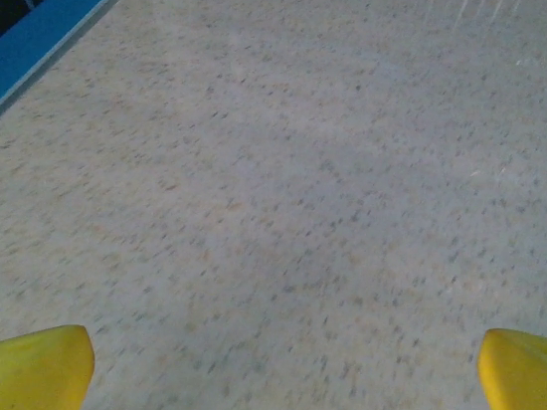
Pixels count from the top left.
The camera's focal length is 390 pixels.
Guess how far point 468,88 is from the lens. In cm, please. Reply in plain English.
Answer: Close to 27.4 cm.
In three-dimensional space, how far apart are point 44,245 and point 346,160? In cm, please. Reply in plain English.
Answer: Best guess: 17.5 cm.
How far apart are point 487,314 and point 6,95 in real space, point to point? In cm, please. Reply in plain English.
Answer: Just about 33.3 cm.
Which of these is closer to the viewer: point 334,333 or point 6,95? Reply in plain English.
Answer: It looks like point 334,333 is nearer.
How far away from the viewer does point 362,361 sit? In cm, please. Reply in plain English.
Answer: Around 16.8 cm.
